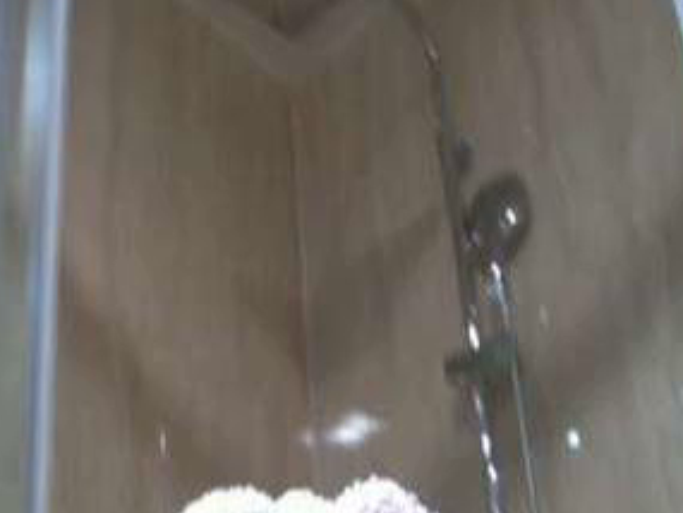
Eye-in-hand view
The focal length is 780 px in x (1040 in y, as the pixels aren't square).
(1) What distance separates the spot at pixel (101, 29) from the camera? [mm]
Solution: That's 1366 mm.
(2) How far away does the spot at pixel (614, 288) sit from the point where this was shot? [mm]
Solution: Somewhere near 1146 mm.
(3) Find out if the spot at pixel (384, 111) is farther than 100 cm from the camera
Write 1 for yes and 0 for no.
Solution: 1
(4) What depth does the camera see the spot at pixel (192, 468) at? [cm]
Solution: Roughly 121 cm.
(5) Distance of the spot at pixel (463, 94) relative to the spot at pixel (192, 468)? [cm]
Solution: I'd say 67 cm.
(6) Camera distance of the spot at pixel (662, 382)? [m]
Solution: The depth is 1.07 m.
